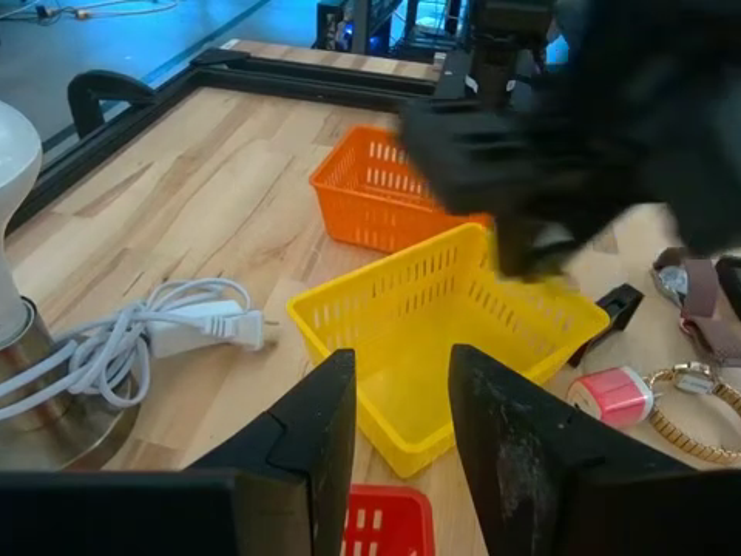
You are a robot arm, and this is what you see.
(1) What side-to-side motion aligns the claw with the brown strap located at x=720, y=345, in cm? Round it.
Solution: 22 centimeters right
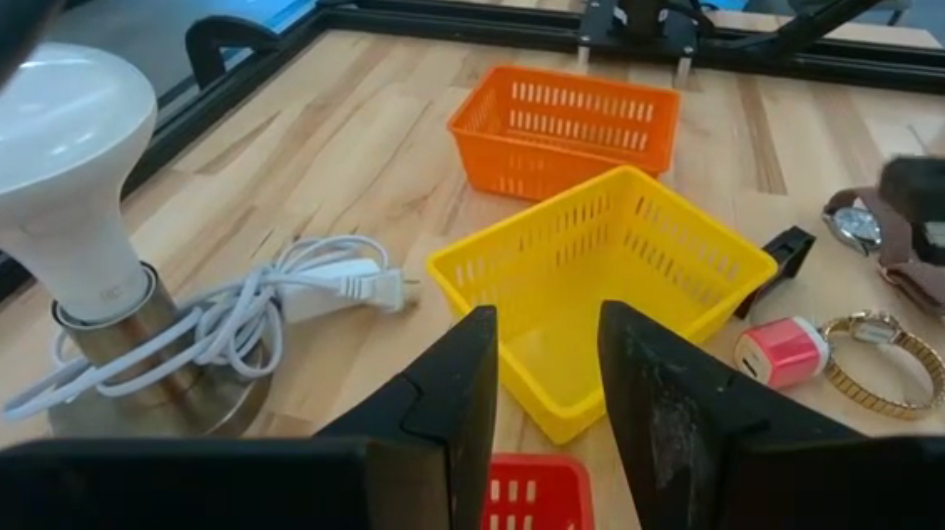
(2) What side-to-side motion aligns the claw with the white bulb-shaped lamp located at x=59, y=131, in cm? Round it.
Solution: 15 centimeters left
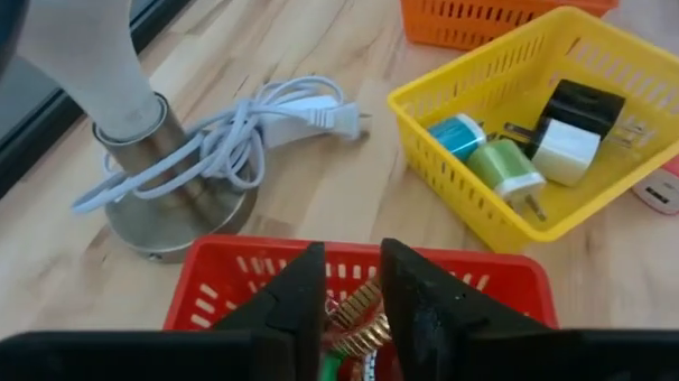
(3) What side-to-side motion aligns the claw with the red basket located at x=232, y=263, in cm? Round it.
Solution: 5 centimeters left
